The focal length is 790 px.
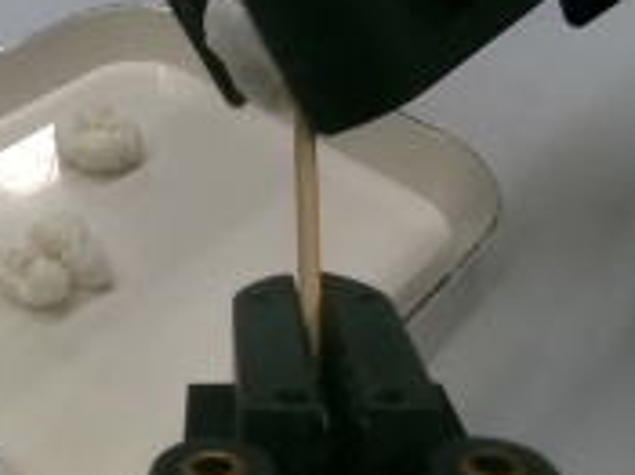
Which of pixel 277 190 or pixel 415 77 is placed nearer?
pixel 415 77

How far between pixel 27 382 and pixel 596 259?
154 mm

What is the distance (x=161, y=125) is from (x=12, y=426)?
11.3 centimetres

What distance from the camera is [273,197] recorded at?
22.4 centimetres

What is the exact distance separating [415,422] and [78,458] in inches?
4.14

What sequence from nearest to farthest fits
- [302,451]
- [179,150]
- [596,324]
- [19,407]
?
1. [302,451]
2. [19,407]
3. [596,324]
4. [179,150]

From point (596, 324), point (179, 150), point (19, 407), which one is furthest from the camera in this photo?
point (179, 150)

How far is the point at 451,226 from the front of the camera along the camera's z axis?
8.76 inches

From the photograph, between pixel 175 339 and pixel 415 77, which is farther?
pixel 175 339

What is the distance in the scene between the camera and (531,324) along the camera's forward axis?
205 mm

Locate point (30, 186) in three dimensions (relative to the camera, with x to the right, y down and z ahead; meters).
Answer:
(-0.081, -0.014, 0.215)

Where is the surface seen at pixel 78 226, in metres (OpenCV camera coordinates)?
(-0.059, -0.003, 0.189)

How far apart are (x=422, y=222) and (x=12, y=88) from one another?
0.425 ft

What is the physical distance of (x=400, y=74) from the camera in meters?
0.092

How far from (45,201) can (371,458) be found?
6.42 inches

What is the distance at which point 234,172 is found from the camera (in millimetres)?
230

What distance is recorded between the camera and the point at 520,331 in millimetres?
202

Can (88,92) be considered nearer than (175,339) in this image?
No

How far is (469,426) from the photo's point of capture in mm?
179

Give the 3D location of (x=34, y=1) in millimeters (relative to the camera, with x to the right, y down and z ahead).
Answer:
(-107, -89, 293)

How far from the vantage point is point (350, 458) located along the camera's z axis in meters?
0.076

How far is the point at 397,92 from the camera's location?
0.093m

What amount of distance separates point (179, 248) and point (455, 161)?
7.9cm
